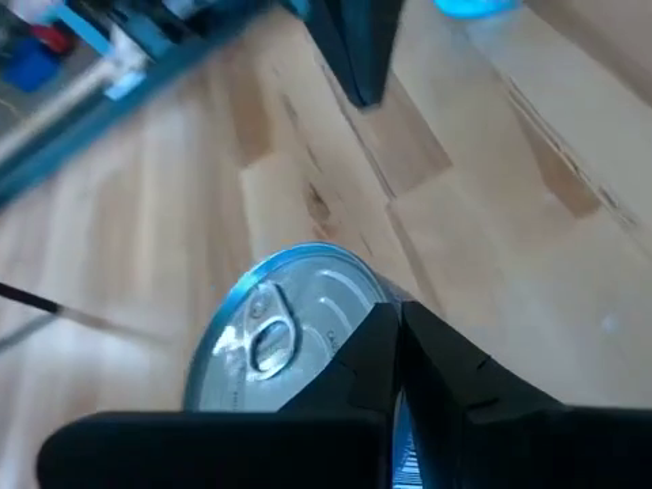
Operator: Can you tell how far pixel (636,152) is from the camera? Round it. Answer in a sentence.
Robot: The camera is 18 cm from pixel (636,152).
Operator: Estimate, in the real 3D scene, the distance from pixel (16,97) to pixel (429,245). Round it. Answer in a sentence.
Robot: It comes to 467 cm.
Operator: Pixel (424,200) is how far from the camera? Round it. Answer in a sentence.
Robot: Pixel (424,200) sits about 23 cm away.
Operator: Pixel (630,86) is how far from the camera? Round it. Tell me briefly.
Robot: Approximately 20 cm.
Operator: Find the depth of pixel (429,245). Round it. Tell me briefly.
Robot: Looks like 22 cm.
